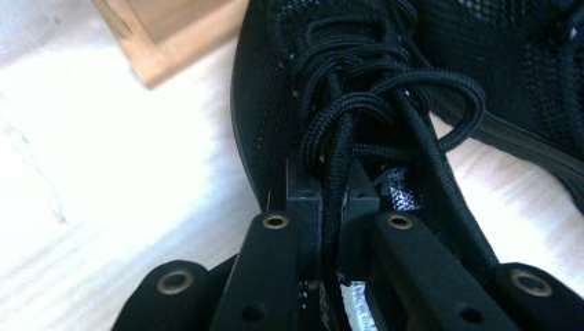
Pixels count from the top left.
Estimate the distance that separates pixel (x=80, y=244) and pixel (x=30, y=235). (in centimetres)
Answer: 3.3 cm
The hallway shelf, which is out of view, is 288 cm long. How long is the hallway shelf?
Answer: The hallway shelf is 288 cm long.
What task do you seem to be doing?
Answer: I seem to be handling the laces of a black shoe with my gripper.
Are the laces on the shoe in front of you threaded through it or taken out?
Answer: The laces are threaded through the shoe.
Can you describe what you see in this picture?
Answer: A black gripper reaches over the laces of a black shoe, with another dark shoe beside it and a piece of light wood nearby on a pale surface.
